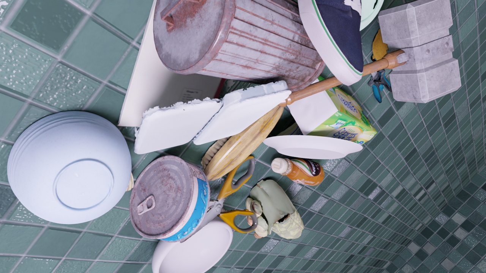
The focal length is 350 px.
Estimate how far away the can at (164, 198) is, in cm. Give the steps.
Opposite edges: (169, 155), (169, 241)
True span across the line of sight ≈ 13.6 cm
Span in the image = 241 - 155 = 86 px
Distance from the camera = focal length · true span / span in the image = 350 · 13.6 / 86 = 55.3 cm
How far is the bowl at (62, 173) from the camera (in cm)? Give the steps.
Opposite edges: (6, 166), (131, 166)
True span across the line of sight ≈ 15.7 cm
Span in the image = 131 - 6 = 125 px
Distance from the camera = focal length · true span / span in the image = 350 · 15.7 / 125 = 44.0 cm
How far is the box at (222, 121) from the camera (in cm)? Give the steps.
Opposite edges: (135, 129), (288, 97)
True span across the line of sight ≈ 21.6 cm
Span in the image = √((288 - 135)² + (129 - 97)²) = 156 px
Distance from the camera = focal length · true span / span in the image = 350 · 21.6 / 156 = 48.5 cm
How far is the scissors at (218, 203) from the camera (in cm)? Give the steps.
Opposite edges: (247, 157), (188, 238)
True span across the line of sight ≈ 19.4 cm
Span in the image = √((247 - 188)² + (238 - 157)²) = 100 px
Distance from the camera = focal length · true span / span in the image = 350 · 19.4 / 100 = 67.9 cm
